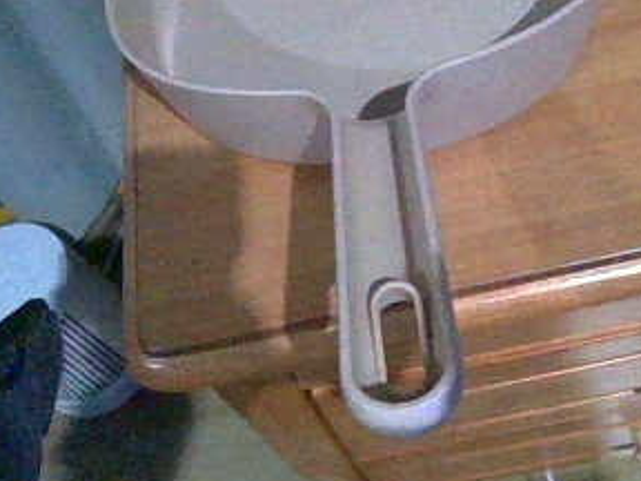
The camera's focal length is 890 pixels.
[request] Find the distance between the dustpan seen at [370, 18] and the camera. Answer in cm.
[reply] The depth is 40.5 cm.
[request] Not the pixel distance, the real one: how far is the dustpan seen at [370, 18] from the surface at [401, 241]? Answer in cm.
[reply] I'd say 16.9 cm.
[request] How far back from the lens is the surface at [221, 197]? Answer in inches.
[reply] It's 14.7 in away.
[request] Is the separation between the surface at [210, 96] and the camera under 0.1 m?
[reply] nope
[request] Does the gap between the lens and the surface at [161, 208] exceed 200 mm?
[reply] yep
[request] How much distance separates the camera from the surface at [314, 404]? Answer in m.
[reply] 0.455 m.
